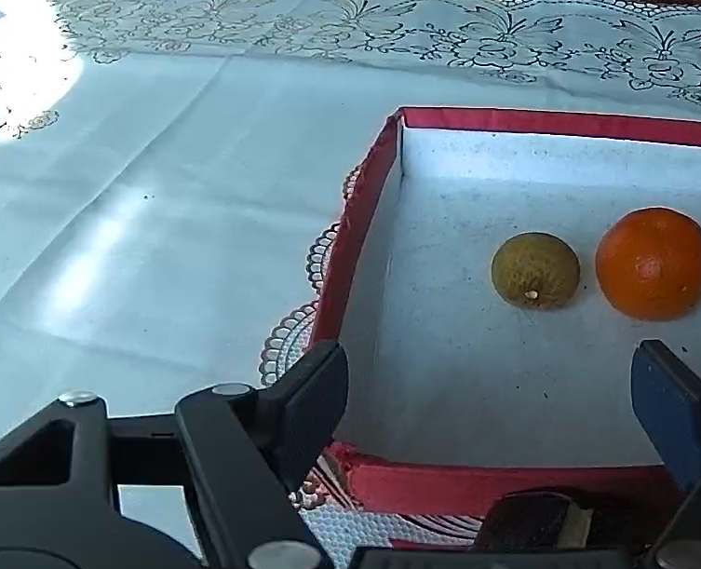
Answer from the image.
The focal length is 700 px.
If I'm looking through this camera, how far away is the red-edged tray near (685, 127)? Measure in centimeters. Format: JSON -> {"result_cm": 29.3}
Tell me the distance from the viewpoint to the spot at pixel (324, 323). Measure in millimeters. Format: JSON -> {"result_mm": 204}
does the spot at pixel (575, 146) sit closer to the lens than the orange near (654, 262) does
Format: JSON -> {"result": false}
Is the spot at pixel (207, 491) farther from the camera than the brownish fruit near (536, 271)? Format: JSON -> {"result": false}
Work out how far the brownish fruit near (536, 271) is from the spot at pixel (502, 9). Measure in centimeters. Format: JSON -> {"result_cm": 37.5}
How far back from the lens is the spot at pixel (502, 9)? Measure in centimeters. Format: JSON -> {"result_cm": 53.0}
